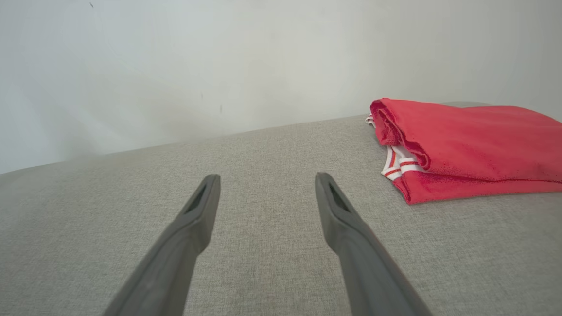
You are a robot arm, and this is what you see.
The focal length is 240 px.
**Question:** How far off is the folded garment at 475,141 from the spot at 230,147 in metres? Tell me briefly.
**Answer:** roughly 0.285 m

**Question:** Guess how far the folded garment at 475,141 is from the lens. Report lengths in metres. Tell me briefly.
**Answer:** Close to 0.228 m.

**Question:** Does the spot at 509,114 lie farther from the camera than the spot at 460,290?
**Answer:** Yes

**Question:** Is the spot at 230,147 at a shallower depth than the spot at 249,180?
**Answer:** No

